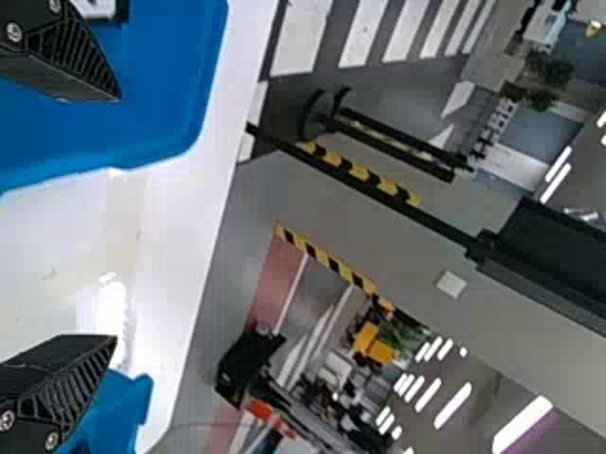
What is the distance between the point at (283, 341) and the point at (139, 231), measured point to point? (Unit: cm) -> Around 329.0 cm, point to point.
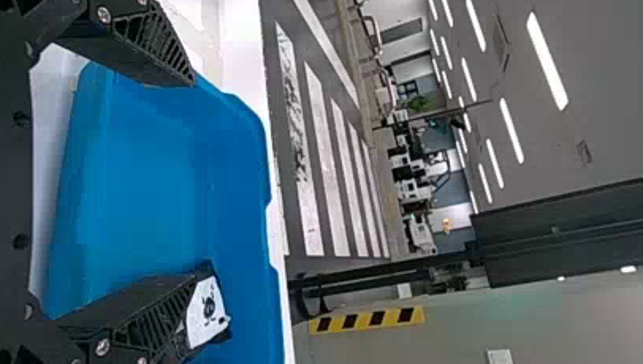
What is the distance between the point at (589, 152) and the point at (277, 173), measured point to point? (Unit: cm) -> Around 338.2 cm, point to point.
